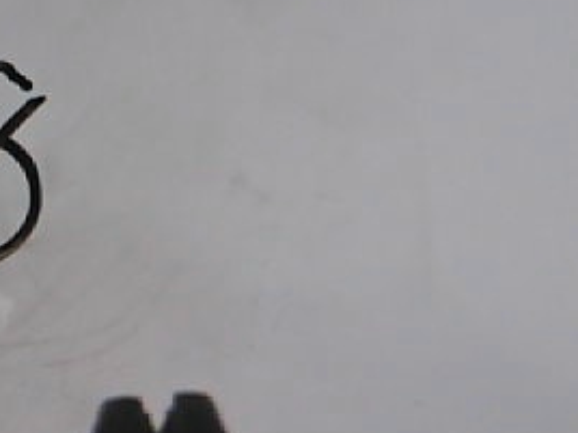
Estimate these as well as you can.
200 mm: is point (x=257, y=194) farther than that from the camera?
yes
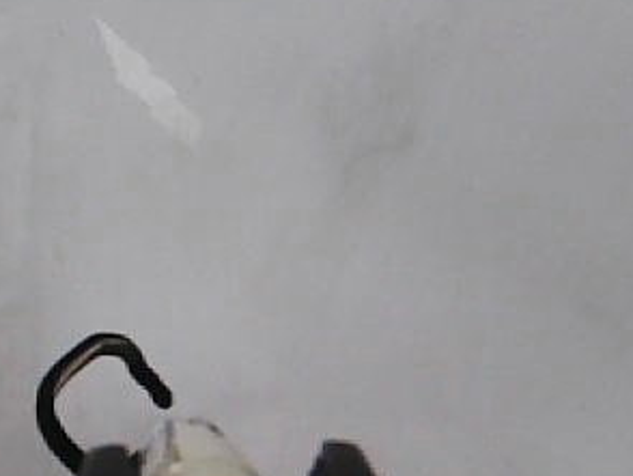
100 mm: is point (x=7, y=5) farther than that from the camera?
yes
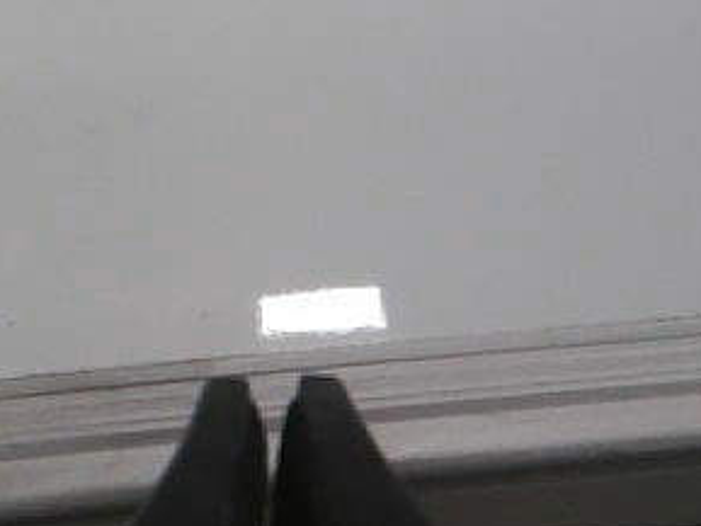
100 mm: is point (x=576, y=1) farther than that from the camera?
yes
